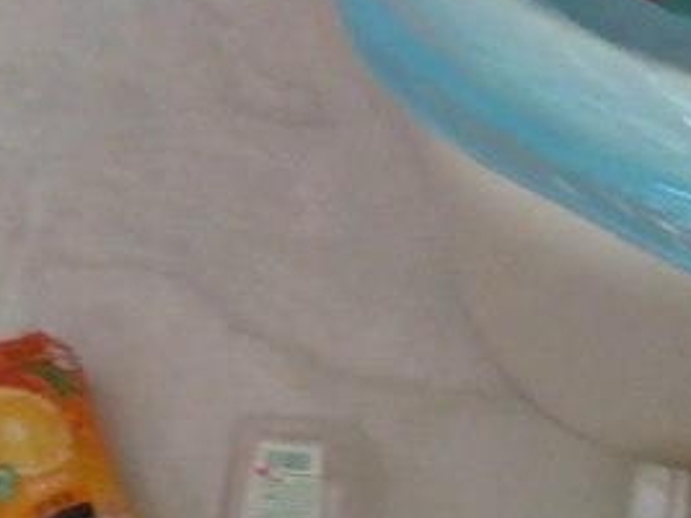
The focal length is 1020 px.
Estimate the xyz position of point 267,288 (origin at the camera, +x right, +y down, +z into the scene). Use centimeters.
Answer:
(-3.9, 1.4, 51.3)

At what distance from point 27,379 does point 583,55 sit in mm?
319

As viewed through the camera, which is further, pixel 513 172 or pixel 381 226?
pixel 381 226

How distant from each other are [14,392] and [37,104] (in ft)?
0.682

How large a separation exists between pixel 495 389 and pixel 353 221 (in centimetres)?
11.3

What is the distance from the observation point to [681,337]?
1.007 ft

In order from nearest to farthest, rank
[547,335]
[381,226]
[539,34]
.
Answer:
1. [539,34]
2. [547,335]
3. [381,226]

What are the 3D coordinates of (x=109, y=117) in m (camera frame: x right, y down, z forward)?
(-0.133, -0.081, 0.571)

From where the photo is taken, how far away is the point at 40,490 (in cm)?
42.0

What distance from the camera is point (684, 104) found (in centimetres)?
19.2

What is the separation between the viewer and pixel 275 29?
1.920 ft

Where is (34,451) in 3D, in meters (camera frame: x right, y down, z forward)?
(-0.128, 0.078, 0.427)

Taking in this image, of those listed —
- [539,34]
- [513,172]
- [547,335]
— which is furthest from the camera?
[547,335]

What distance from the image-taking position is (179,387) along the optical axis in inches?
19.50

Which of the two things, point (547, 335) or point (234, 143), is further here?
point (234, 143)

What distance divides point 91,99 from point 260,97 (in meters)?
0.099

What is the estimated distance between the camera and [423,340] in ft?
1.612

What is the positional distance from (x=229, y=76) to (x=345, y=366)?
0.188 meters

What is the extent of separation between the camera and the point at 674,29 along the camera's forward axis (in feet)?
0.661

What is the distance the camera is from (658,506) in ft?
1.313

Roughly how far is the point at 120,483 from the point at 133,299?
0.092 m

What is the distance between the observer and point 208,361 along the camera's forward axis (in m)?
0.500
